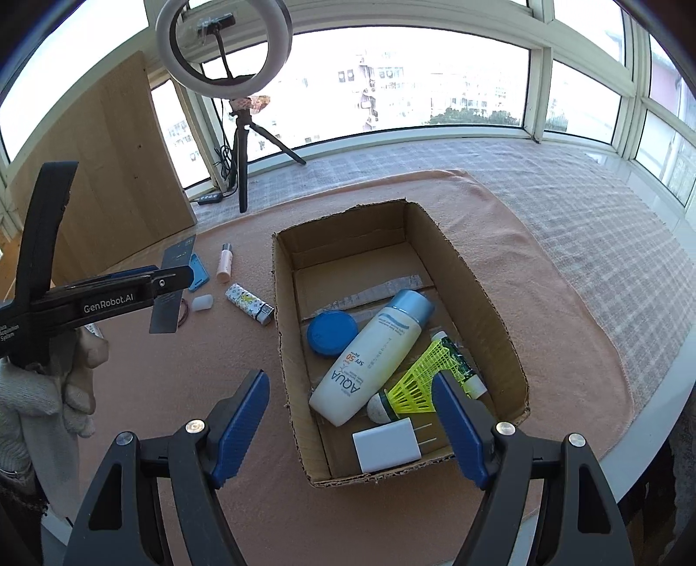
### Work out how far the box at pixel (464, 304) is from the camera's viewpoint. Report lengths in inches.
approx. 9.1 inches

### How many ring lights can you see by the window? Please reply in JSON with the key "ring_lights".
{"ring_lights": 1}

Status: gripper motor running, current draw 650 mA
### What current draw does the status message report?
650 mA

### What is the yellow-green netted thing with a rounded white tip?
It is a badminton shuttlecock.

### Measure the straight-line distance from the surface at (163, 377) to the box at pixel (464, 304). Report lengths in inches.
approx. 13.6 inches

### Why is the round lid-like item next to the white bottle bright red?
It isn't red; the round item next to the bottle is blue.

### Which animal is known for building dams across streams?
Beavers are known for building dams across streams.

